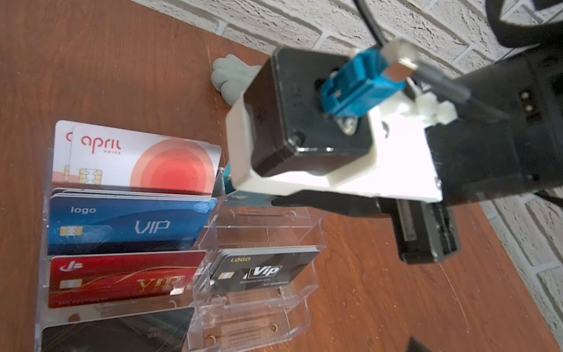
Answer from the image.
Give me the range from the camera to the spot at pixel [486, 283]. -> 54.5 cm.
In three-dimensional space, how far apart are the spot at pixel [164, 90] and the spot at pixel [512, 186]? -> 33.4 cm.
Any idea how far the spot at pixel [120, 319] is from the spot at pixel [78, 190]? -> 7.7 cm.
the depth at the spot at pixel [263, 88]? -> 9.4 cm.
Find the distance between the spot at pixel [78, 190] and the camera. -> 14.8 cm.
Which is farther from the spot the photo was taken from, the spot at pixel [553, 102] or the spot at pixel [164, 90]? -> The spot at pixel [164, 90].
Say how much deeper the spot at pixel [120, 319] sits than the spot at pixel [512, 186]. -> 3.2 cm.
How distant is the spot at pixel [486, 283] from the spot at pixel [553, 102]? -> 51.8 cm.
